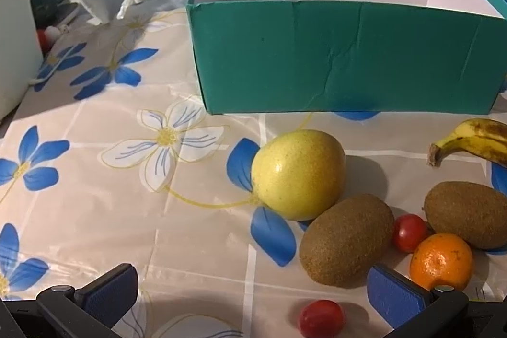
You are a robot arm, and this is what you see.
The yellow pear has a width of 6 cm.
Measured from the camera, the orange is 19 cm away.
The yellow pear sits 21 cm from the camera.
